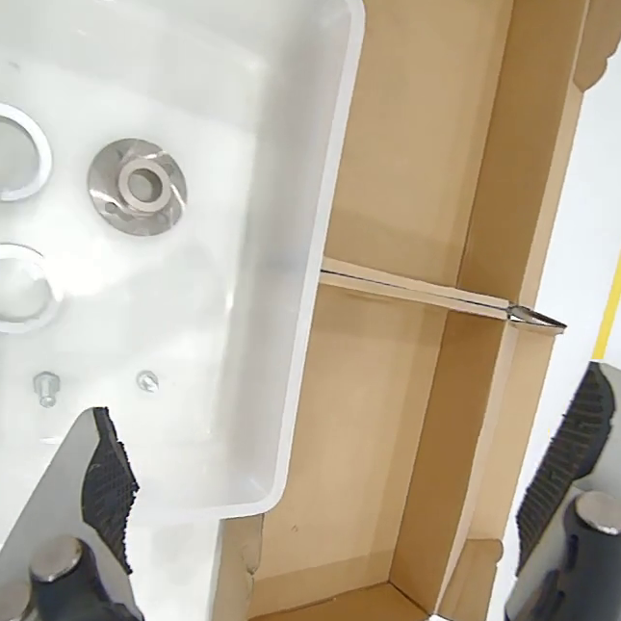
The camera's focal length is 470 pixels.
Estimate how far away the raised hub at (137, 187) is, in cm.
28.4
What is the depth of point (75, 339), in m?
0.289
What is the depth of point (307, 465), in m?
0.411
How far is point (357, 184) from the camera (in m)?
0.368
